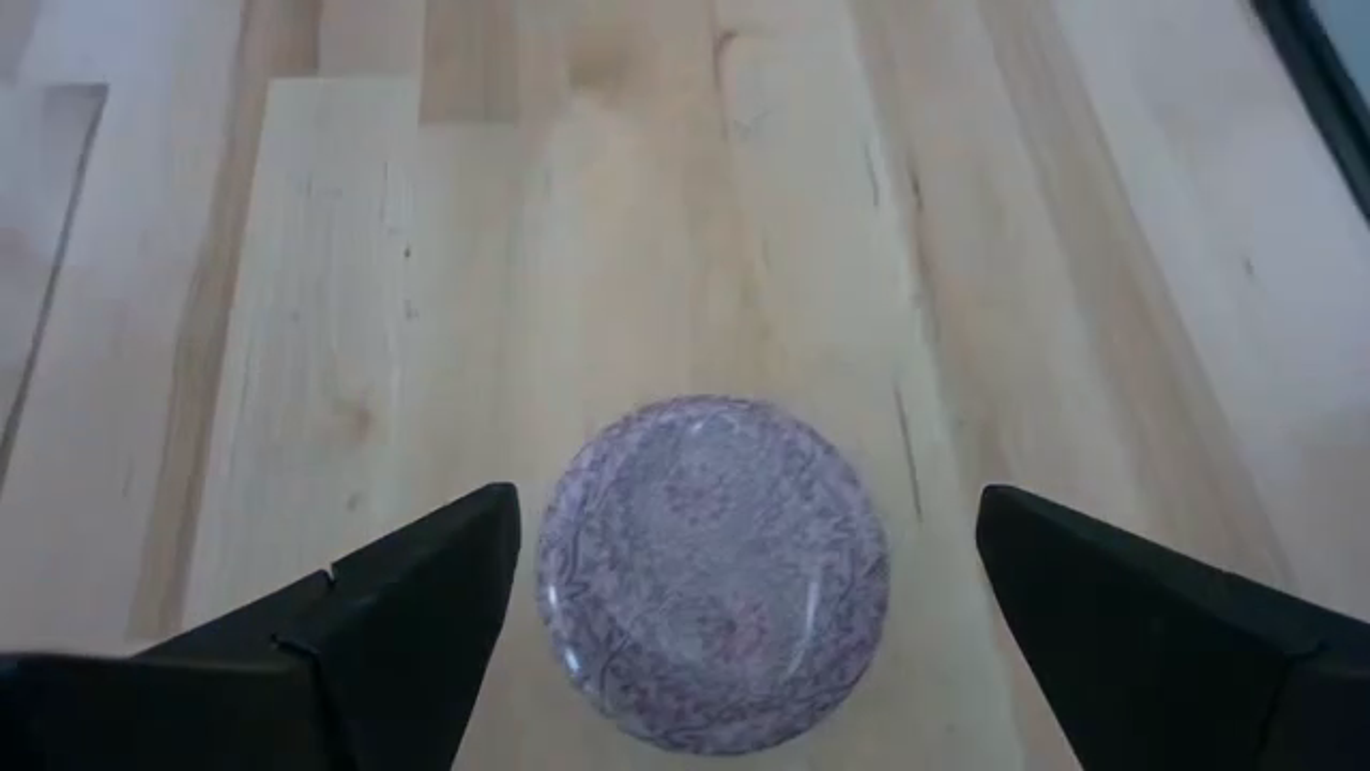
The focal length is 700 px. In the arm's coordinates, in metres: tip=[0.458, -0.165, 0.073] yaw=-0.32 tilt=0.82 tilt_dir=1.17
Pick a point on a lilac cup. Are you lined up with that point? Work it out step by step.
Lilac cup: pixel (713, 568)
Spot straight below the gripper: (745, 531)
Offset right in the image ≈ -0.005 m
Offset up in the image ≈ -0.006 m
Image right, in the arm's axes = (cos(yaw), sin(yaw)) = (cos(-0.32), sin(-0.32)) = (0.949, -0.315)
Image up, in the arm's axes = (-sin(yaw), cos(yaw)) = (0.315, 0.949)
Move = offset right × image right + offset up × image up = -0.005 × (0.949, -0.315) + (-0.006) × (0.315, 0.949) = (-0.007, -0.004) m
Goal = tip + move = (0.458, -0.165) + (-0.007, -0.004) = (0.451, -0.169) m
Length of the move = √((-0.007)² + (-0.004)²) = 0.008 m
Lined up (within 0.02 m)? 0.008 < 0.02, so yes
